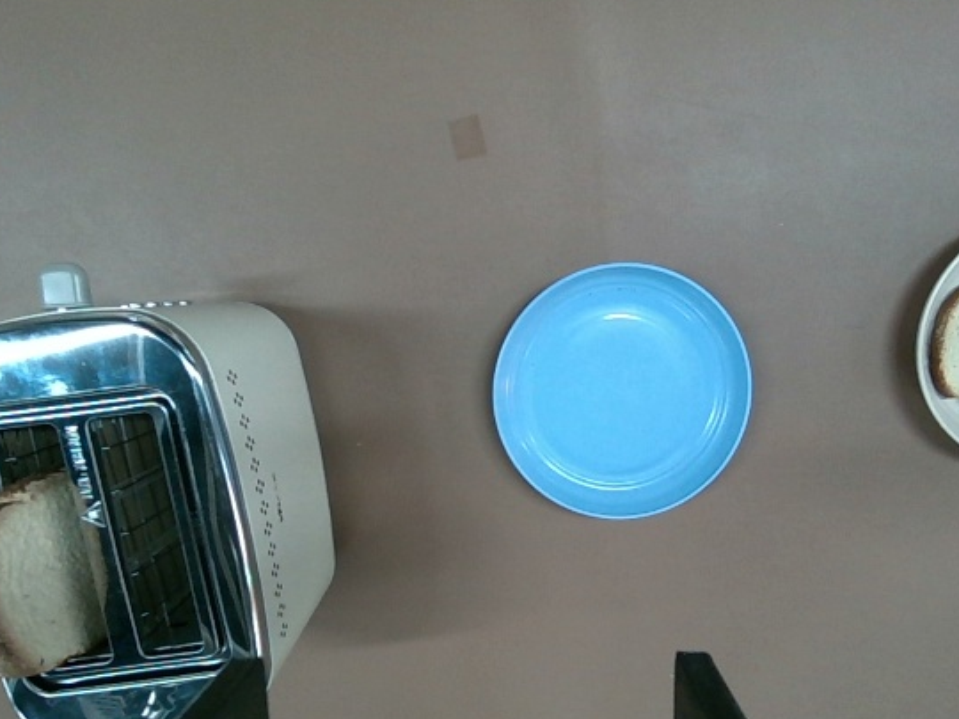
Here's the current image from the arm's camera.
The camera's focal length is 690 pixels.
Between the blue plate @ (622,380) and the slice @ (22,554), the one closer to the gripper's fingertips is the slice.
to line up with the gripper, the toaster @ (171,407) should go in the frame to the right.
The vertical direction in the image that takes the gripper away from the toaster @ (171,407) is down.
